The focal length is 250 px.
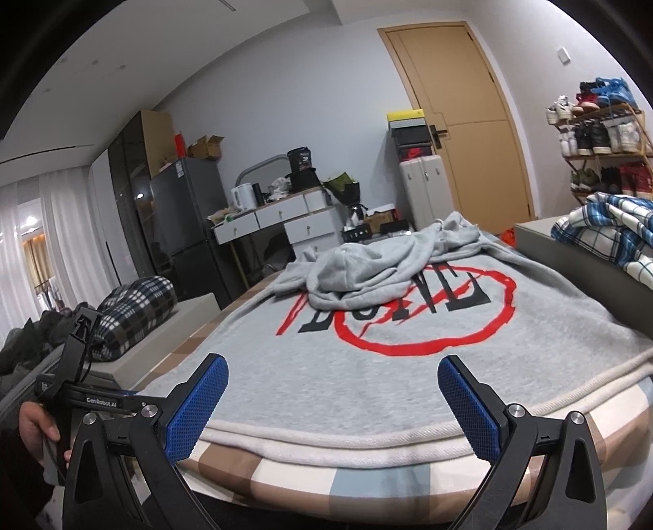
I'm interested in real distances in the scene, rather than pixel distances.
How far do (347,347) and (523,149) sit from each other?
2.316 metres

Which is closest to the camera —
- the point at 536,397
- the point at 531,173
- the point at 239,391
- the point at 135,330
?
the point at 536,397

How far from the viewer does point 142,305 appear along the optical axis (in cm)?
38.0

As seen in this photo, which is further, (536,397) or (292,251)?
(292,251)

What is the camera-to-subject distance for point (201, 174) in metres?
1.686

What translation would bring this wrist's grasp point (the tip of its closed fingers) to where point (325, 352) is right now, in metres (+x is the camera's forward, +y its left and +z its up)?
(0.144, 0.011, -0.042)

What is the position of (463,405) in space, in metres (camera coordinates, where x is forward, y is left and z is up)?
(0.081, -0.051, -0.048)

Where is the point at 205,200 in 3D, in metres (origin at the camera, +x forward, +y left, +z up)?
(1.739, 1.021, 0.652)

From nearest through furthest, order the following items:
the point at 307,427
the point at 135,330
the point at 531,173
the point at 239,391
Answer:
the point at 307,427, the point at 239,391, the point at 135,330, the point at 531,173

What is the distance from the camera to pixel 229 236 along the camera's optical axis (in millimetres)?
1680

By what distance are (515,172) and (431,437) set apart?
7.452 ft

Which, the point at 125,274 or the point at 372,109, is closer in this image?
the point at 372,109

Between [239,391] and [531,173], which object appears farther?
[531,173]

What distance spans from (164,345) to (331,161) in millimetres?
1780

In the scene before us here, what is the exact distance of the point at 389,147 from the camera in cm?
167.4

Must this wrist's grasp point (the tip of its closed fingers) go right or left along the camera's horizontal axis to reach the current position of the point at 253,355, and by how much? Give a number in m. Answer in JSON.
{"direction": "left", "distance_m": 0.105}

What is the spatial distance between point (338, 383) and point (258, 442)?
9.2 centimetres

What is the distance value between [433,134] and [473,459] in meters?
2.044

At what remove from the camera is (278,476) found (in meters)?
0.132

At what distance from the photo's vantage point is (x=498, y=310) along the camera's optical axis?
0.238 meters

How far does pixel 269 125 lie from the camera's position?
1.734 meters

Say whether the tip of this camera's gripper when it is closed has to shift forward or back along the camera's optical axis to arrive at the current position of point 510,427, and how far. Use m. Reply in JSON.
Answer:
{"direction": "back", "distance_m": 0.073}

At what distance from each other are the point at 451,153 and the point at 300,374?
1980mm

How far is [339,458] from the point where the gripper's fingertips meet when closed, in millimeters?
79

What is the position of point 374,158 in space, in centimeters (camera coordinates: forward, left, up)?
(172.4, -30.6, 93.5)

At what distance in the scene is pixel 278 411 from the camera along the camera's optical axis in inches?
7.89

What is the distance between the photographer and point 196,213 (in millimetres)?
1661
